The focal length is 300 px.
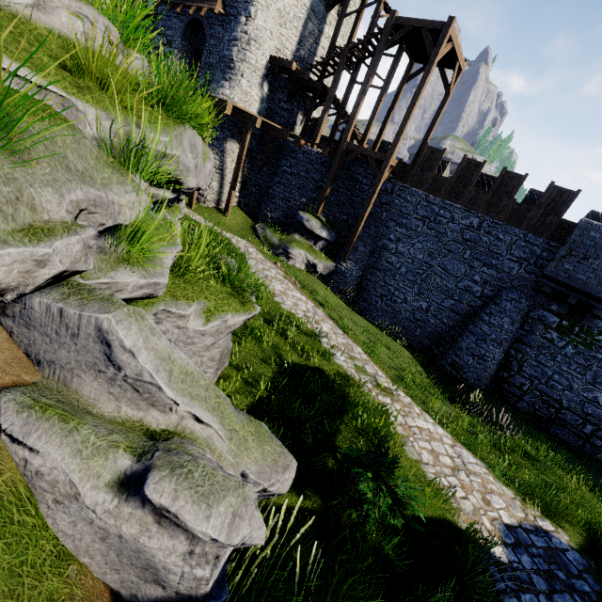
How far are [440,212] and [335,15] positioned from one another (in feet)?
54.1

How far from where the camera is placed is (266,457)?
3.16 m

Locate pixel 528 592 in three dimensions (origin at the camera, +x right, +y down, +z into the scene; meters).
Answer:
(3.61, 4.63, 4.79)

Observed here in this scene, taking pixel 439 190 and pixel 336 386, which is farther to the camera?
pixel 439 190

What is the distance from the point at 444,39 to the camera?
45.1ft

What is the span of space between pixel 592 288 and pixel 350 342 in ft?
36.5

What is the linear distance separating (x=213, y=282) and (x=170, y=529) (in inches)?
134

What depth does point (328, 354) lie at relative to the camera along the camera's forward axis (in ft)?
28.7

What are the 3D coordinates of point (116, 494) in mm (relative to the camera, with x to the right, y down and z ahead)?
(-1262, 1319, 2055)

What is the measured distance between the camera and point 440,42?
13.8 meters

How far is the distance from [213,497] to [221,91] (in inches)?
858

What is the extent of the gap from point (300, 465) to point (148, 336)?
407 cm

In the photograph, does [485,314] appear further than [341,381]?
Yes

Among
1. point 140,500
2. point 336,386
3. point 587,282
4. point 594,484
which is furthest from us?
point 587,282

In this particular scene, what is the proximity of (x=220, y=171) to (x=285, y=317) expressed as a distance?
43.6 feet

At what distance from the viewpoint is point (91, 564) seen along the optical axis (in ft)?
7.18

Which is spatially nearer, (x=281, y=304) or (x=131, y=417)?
(x=131, y=417)

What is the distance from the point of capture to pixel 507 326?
14.3 metres

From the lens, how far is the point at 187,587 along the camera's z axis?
2.11m

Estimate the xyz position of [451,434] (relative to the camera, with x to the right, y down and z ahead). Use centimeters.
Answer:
(413, 367, 829)

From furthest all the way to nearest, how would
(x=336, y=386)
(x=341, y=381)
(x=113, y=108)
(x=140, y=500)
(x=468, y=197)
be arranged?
(x=468, y=197) > (x=341, y=381) > (x=336, y=386) > (x=113, y=108) > (x=140, y=500)

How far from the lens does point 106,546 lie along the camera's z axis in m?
2.11

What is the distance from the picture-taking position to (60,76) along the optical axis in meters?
3.21
